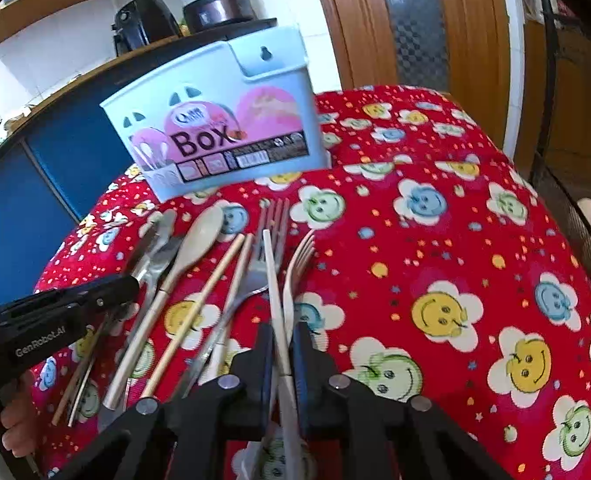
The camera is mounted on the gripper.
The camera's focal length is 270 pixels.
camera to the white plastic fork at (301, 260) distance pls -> The camera is 15.8 centimetres from the white plastic fork at (301, 260).
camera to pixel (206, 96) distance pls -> The camera is 17.9 centimetres from pixel (206, 96).
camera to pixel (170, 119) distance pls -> The camera is 19.2 centimetres from pixel (170, 119).
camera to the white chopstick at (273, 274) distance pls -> The camera is 14.4 centimetres from the white chopstick at (273, 274).
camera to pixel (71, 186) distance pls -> The camera is 47.9 centimetres from pixel (71, 186).
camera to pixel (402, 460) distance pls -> The camera is 5.4 centimetres from pixel (402, 460).
